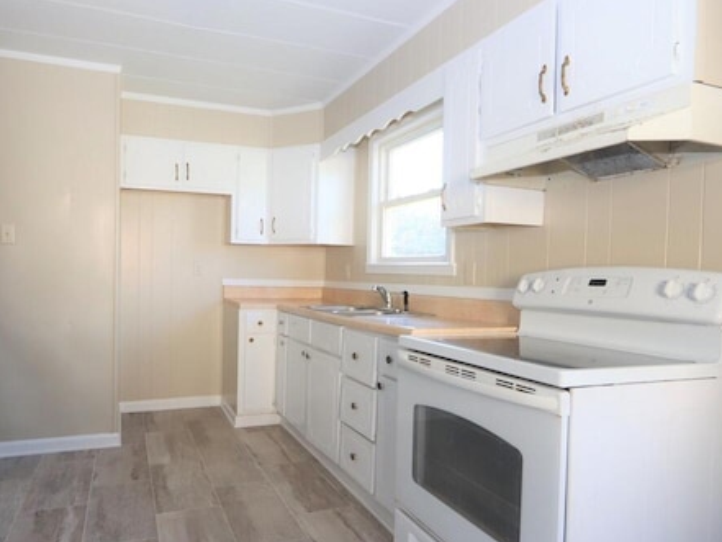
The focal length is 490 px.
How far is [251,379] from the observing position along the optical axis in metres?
3.32

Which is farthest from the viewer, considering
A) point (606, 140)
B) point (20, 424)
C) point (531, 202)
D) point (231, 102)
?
point (231, 102)

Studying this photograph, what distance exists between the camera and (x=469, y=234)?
242 cm

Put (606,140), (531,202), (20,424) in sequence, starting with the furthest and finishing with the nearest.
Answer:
(20,424) → (531,202) → (606,140)

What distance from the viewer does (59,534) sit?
181cm

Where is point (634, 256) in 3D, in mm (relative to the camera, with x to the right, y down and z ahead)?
(862, -42, 1688)

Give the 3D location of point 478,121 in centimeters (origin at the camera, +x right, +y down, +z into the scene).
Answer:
(45, -58, 203)

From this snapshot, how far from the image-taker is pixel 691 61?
137cm

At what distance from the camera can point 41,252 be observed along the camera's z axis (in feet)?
8.82

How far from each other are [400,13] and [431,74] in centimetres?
35

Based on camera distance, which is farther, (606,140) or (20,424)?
(20,424)

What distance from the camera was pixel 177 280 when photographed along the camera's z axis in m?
3.68

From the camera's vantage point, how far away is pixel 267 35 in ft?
8.66

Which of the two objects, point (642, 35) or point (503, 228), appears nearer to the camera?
point (642, 35)

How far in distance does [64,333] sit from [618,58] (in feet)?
9.76

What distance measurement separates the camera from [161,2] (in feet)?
7.44

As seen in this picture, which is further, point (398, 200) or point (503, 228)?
point (398, 200)

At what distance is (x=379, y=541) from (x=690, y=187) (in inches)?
65.3

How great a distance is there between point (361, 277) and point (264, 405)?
1.14 meters

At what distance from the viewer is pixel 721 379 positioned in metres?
1.35

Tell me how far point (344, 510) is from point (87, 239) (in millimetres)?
2144

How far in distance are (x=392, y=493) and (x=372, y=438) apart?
24 cm

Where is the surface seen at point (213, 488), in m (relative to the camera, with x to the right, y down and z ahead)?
(-0.75, 1.10, 2.33)
